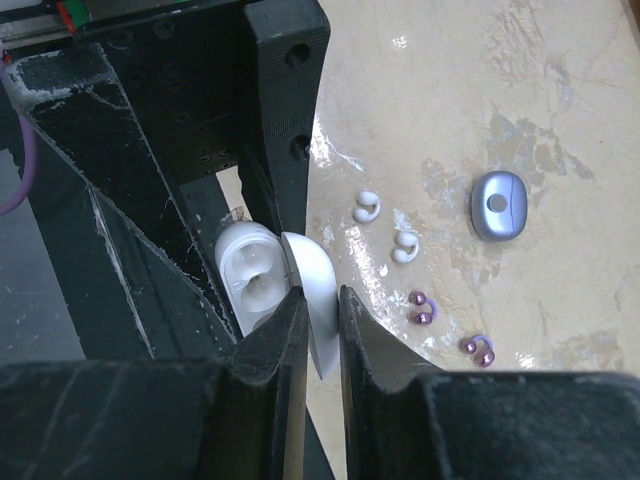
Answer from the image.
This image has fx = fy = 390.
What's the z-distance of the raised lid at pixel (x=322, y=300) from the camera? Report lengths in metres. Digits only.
0.135
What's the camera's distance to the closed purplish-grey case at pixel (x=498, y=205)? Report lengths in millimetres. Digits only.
340
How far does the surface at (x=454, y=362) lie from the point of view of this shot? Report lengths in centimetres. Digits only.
35.5
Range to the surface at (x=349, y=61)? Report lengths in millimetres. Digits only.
362
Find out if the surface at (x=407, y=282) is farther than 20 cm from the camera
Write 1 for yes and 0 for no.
1
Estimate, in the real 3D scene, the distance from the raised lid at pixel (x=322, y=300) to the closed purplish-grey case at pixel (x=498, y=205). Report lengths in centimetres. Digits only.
25.9
